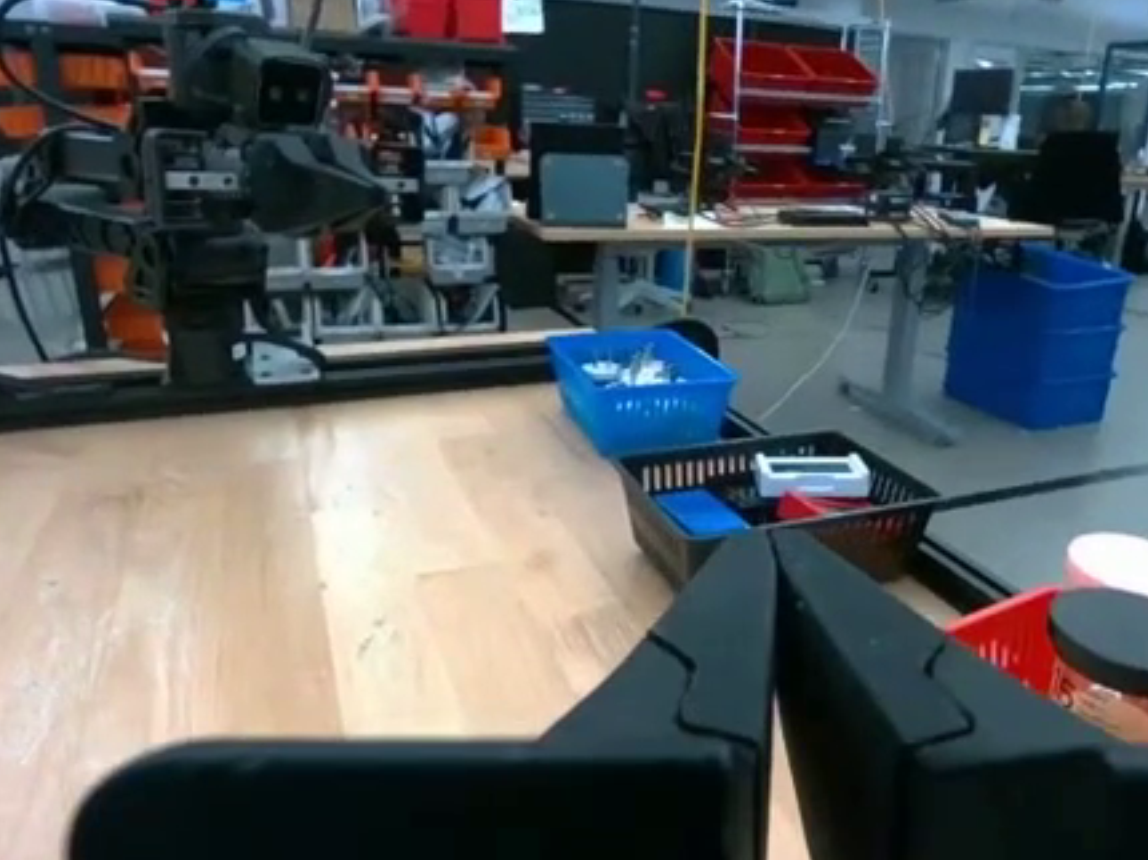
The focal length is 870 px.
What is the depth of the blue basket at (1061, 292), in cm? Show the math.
True size ≈ 57.5 cm
Opposite edges: (961, 278), (1125, 296)
Size in the image = √((1125 - 961)² + (296 - 278)²) = 165 px
Depth = focal length · true size / size in the image = 870 · 57.5 / 165 = 303.2 cm
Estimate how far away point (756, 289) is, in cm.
499.6
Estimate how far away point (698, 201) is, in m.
2.668
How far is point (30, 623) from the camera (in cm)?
40.7
